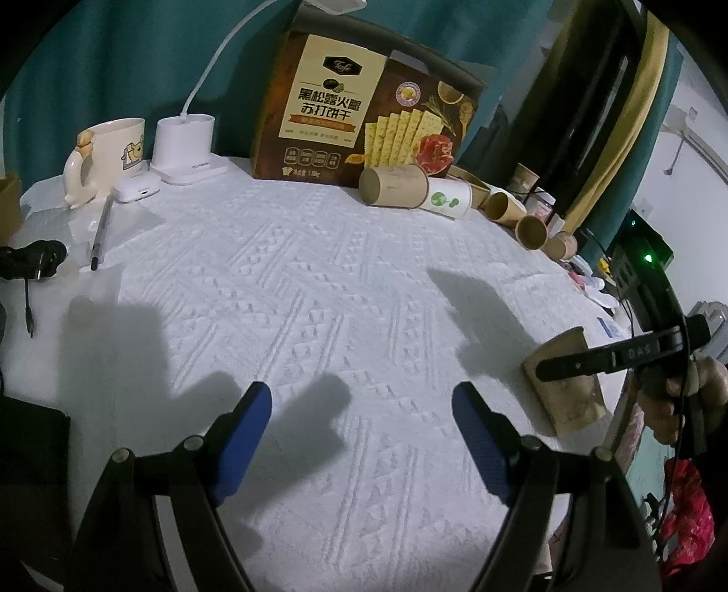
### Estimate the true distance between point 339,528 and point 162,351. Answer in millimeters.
143 millimeters.

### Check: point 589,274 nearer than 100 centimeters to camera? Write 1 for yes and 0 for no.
1

